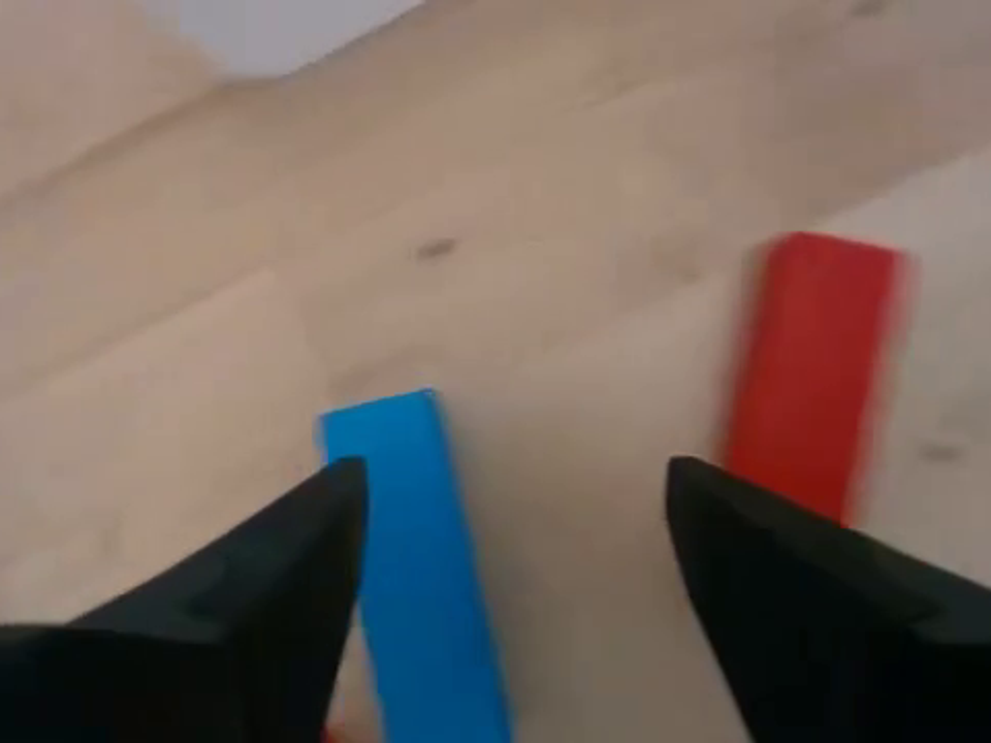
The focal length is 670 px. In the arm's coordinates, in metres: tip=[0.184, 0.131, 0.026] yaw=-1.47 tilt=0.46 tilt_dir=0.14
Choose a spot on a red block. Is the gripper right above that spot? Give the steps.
Red block: pixel (830, 279)
Spot straight below the gripper: (500, 484)
Error right in the picture ≈ 0.065 m
Error up in the picture ≈ 0.041 m
Picture right, in the arm's axes = (cos(yaw), sin(yaw)) = (cos(-1.47), sin(-1.47)) = (0.101, -0.995)
Picture up, in the arm's axes = (-sin(yaw), cos(yaw)) = (0.995, 0.101)
Move = error right · picture right + error up · picture up = 0.065 · (0.101, -0.995) + 0.041 · (0.995, 0.101) = (0.047, -0.061) m
Target = tip + move = (0.184, 0.131) + (0.047, -0.061) = (0.231, 0.070) m
Length of the move = √(0.047² + (-0.061)²) = 0.077 m
Lined up (within 0.02 m)? 0.077 ≥ 0.02, so no
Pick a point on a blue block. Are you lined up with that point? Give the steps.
Blue block: pixel (424, 605)
Spot straight below the gripper: (500, 484)
Error right in the picture ≈ -0.015 m
Error up in the picture ≈ -0.023 m
Picture right, in the arm's axes = (cos(yaw), sin(yaw)) = (cos(-1.47), sin(-1.47)) = (0.101, -0.995)
Picture up, in the arm's axes = (-sin(yaw), cos(yaw)) = (0.995, 0.101)
Move = error right · picture right + error up · picture up = -0.015 · (0.101, -0.995) + (-0.023) · (0.995, 0.101) = (-0.024, 0.013) m
Target = tip + move = (0.184, 0.131) + (-0.024, 0.013) = (0.160, 0.144) m
Length of the move = √((-0.024)² + 0.013²) = 0.027 m
Lined up (within 0.02 m)? 0.027 ≥ 0.02, so no
